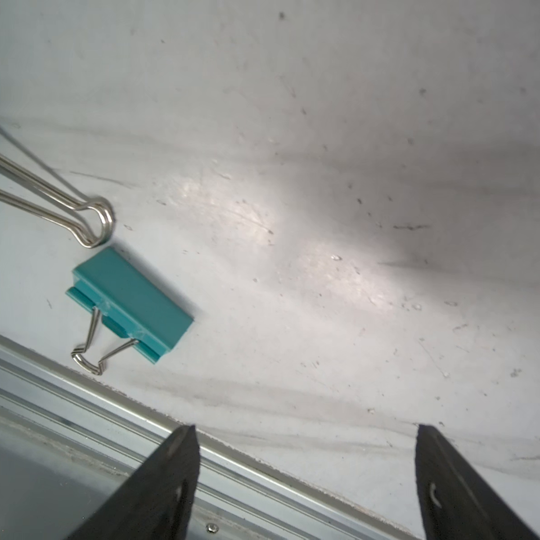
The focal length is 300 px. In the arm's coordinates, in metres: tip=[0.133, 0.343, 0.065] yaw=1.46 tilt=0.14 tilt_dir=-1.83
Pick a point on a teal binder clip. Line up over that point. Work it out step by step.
Teal binder clip: pixel (112, 291)
Spot straight below the gripper: (325, 335)
Gap right in the image ≈ -0.090 m
Gap up in the image ≈ 0.024 m
Image right, in the arm's axes = (cos(yaw), sin(yaw)) = (cos(1.46), sin(1.46)) = (0.111, 0.994)
Image up, in the arm's axes = (-sin(yaw), cos(yaw)) = (-0.994, 0.111)
Move = gap right * image right + gap up * image up = -0.090 * (0.111, 0.994) + 0.024 * (-0.994, 0.111) = (-0.034, -0.087) m
Target = tip + move = (0.133, 0.343) + (-0.034, -0.087) = (0.099, 0.256) m
Distance to move = sqrt((-0.034)^2 + (-0.087)^2) = 0.093 m
Lined up before moving (within 0.02 m)? 0.093 >= 0.02, so no
